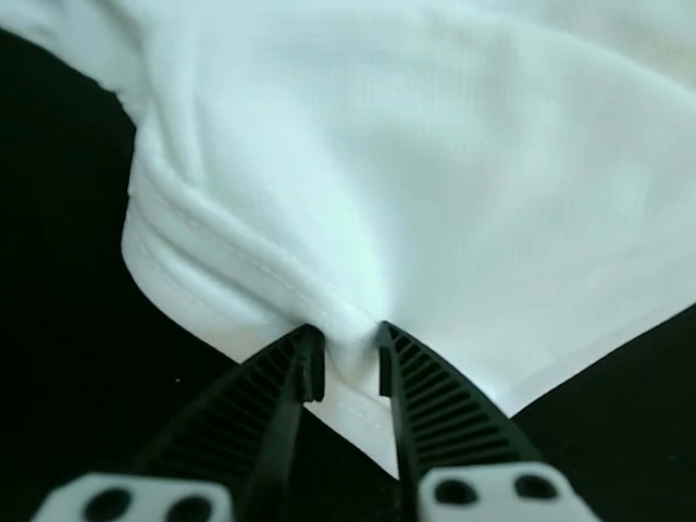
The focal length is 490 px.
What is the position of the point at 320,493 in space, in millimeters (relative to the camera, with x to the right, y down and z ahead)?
(-13, 77, 163)

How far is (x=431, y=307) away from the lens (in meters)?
0.138

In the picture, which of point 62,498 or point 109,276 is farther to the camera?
point 109,276

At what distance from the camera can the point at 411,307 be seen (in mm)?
138

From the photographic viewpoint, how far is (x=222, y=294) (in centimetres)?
12.9

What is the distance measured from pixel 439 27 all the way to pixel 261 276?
7.3cm

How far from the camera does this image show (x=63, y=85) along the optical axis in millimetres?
109

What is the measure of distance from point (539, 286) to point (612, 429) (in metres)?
0.052

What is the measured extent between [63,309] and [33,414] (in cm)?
4.4

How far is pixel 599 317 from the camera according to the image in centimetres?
13.4

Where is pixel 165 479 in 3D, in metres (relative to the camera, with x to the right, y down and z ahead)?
(-0.031, 0.035, 0.078)

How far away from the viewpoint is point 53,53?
0.354 ft

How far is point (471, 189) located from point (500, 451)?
0.065 meters

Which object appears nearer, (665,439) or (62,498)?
(62,498)

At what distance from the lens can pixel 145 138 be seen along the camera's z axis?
0.114 metres

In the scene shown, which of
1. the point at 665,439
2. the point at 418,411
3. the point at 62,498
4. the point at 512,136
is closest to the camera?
the point at 62,498

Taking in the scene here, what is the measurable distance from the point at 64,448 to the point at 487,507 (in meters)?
0.144

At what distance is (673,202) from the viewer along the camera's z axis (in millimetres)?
124

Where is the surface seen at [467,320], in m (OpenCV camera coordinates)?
(0.030, 0.017, 0.138)

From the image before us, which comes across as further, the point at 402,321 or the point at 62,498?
the point at 402,321

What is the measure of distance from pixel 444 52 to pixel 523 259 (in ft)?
0.183

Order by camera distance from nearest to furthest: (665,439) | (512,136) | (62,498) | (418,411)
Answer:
(62,498) < (418,411) < (512,136) < (665,439)

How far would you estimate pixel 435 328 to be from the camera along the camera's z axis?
140 millimetres
